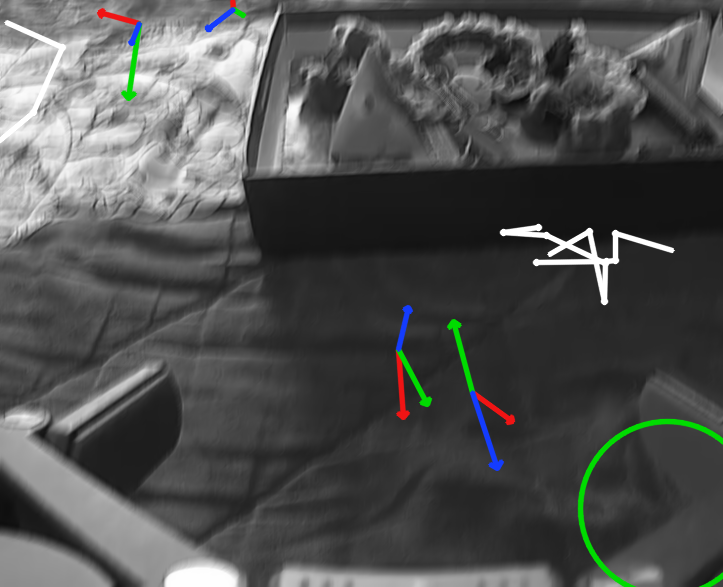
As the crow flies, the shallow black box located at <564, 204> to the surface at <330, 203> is 99 mm.
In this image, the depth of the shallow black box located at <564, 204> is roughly 299 mm.
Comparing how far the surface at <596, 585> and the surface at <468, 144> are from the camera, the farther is the surface at <468, 144>.
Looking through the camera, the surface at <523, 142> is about 374 mm away.
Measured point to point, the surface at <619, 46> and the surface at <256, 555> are 415 mm apart.
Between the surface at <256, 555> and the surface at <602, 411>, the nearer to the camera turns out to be the surface at <256, 555>.
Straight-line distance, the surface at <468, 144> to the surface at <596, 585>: 318 mm.
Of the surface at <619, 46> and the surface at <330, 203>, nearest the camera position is the surface at <330, 203>.
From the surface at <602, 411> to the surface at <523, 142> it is 184 mm.
